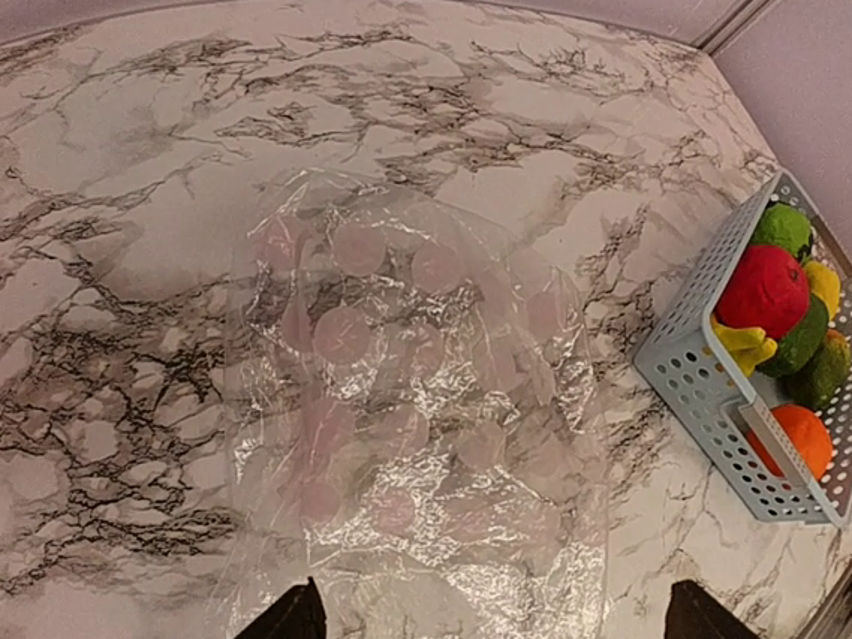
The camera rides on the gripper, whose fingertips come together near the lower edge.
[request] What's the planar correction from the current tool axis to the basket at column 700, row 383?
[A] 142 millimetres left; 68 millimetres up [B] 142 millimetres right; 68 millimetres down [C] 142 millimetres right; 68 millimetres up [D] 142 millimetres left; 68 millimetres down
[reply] [B]
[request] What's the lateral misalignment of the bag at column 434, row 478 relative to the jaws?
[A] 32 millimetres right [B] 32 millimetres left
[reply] [B]
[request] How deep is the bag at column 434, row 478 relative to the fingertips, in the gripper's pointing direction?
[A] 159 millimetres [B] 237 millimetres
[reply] [A]
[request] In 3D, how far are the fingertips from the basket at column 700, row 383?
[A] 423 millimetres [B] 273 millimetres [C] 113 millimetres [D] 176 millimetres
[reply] [B]
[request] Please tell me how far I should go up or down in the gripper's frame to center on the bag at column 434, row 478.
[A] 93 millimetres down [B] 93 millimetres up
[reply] [A]
